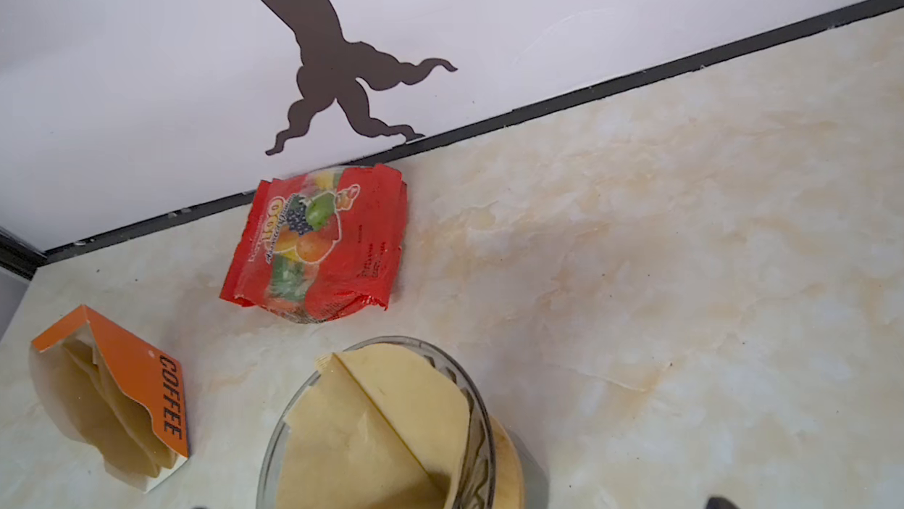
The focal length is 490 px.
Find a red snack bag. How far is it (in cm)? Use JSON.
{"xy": [314, 265], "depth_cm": 45.1}
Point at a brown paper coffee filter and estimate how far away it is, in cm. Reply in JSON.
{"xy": [382, 419], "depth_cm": 24.2}
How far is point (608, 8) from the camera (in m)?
0.464
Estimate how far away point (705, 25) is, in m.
0.468
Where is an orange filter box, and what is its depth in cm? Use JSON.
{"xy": [106, 383], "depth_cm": 41.2}
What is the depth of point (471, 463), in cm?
19.2
